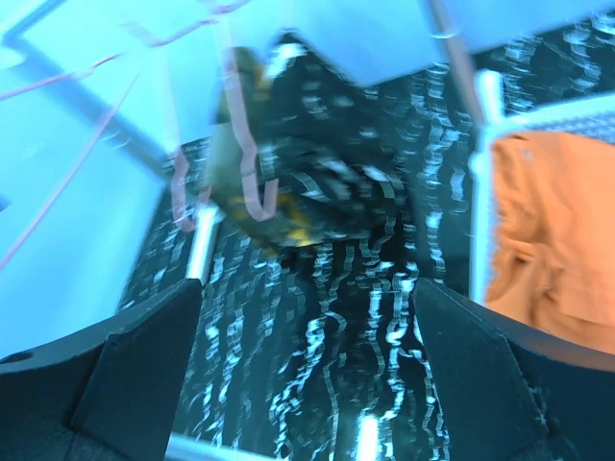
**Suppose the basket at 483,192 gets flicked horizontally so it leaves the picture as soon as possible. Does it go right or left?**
right

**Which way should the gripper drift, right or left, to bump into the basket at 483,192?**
right

